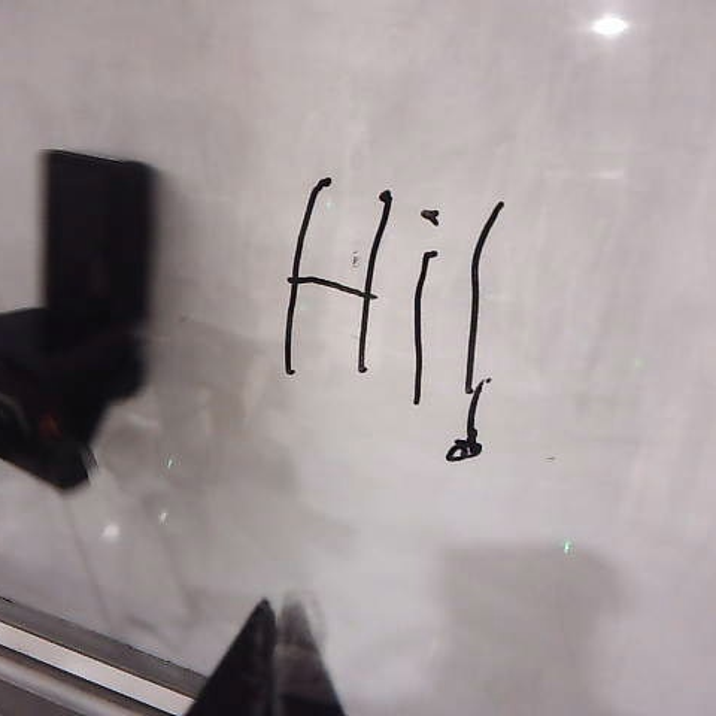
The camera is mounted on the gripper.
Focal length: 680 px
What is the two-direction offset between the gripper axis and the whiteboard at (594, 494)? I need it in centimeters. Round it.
Right by 12 cm, down by 13 cm
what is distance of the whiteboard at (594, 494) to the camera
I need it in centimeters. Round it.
Approx. 30 cm
